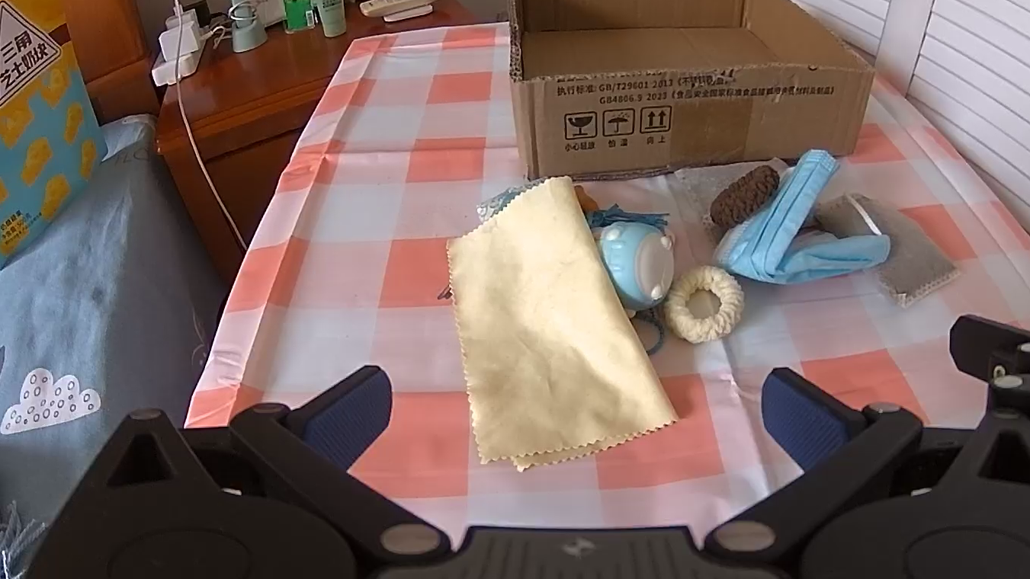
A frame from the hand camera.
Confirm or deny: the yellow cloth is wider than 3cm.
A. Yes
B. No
A.
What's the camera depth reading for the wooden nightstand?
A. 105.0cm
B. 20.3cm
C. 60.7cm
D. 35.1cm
C.
